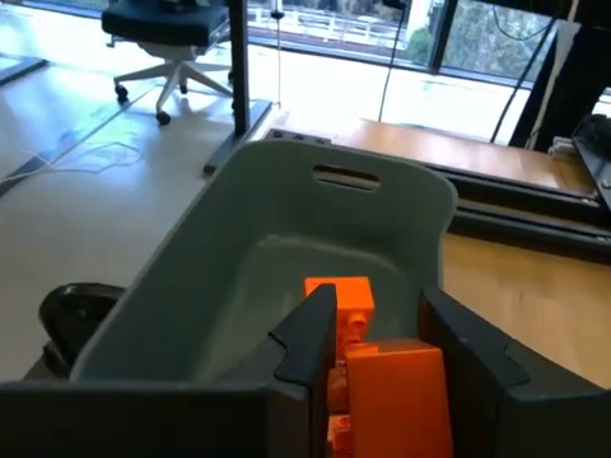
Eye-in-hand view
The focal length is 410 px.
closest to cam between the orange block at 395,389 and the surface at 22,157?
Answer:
The orange block at 395,389.
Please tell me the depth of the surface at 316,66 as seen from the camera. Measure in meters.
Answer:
About 2.856 meters.
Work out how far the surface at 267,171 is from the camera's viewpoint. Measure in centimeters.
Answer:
About 29.3 centimeters.
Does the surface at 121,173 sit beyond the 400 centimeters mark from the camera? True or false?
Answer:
False.
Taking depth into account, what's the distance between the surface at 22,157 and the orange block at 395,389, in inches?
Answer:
About 90.4 inches.
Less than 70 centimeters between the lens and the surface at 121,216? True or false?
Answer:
False.
